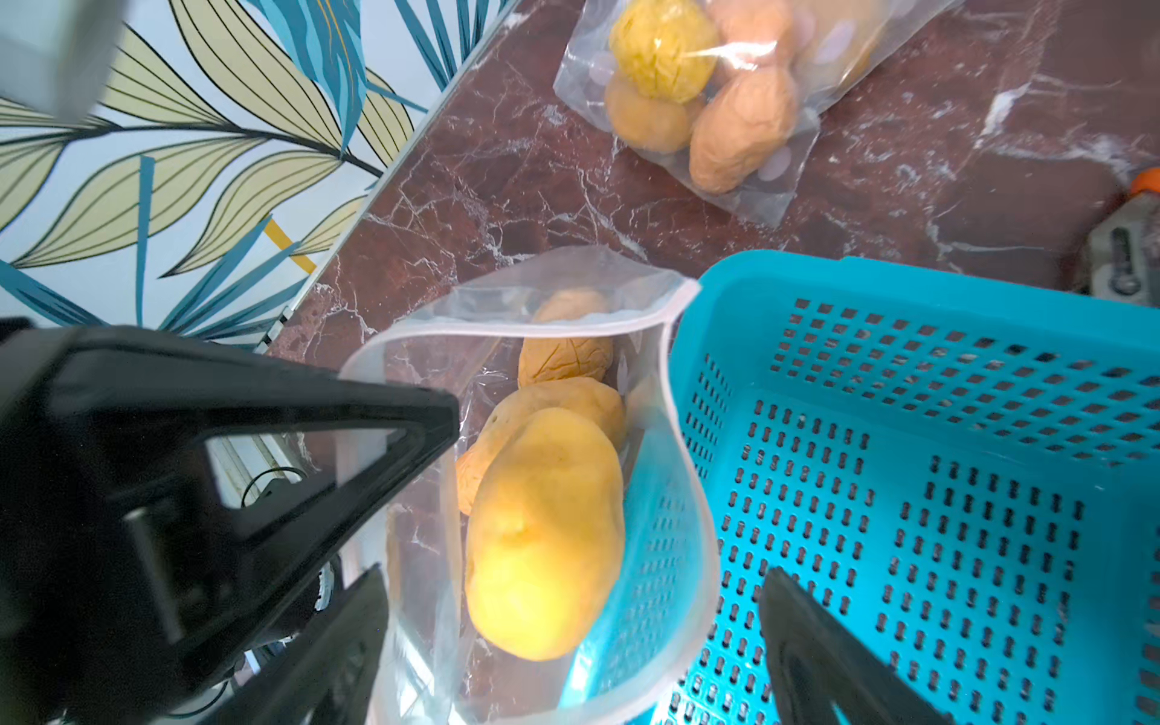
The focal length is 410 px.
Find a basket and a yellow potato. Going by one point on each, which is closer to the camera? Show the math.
Basket: at (920, 418), depth ~ 24.2 cm
Yellow potato: at (545, 530), depth ~ 15.1 cm
Depths: 15.1 < 24.2
Answer: yellow potato
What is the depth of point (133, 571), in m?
0.072
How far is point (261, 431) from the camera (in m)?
0.086
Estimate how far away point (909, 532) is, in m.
0.239
